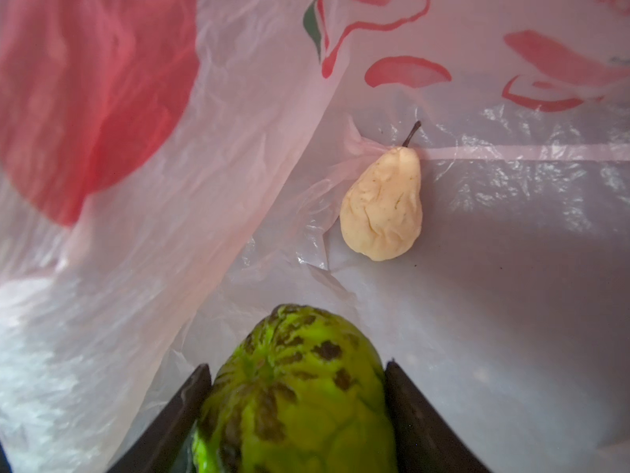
(1) Does the beige pear near (381, 207) or the green fruit near (299, 401) sit farther from the camera?
Solution: The beige pear
(2) Could you tell me how far apart the spot at pixel (555, 413) and the green fruit near (299, 401) really are? [inches]
Solution: 8.7 inches
(3) i need the depth for the spot at pixel (431, 147)
[inches]
Solution: 10.2 inches
(4) Range to the spot at pixel (395, 125)? [inches]
Solution: 10.9 inches
(5) So how far away from us is the spot at pixel (571, 155) in this picture? [inches]
Solution: 8.8 inches
(6) For this image, determine the depth of the spot at pixel (433, 310). [inches]
Solution: 9.2 inches
